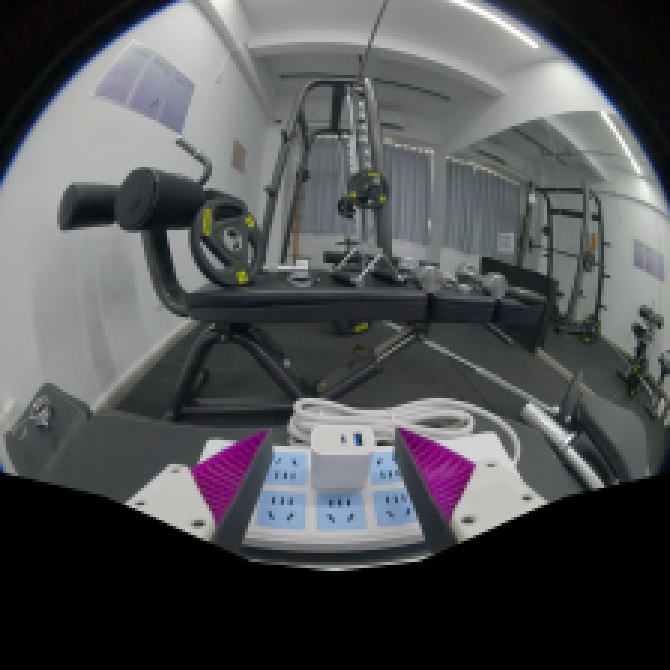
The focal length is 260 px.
(1) How far is it from point (447, 145) over to point (303, 168)? (Unit: feet) Round it. Number only.
Solution: 8
(2) Does point (303, 168) sit beyond the 6 ft mark from the camera? True or false?
Solution: true
(3) Which one is more distant from the lens: point (318, 118) or point (145, 348)?
Solution: point (318, 118)
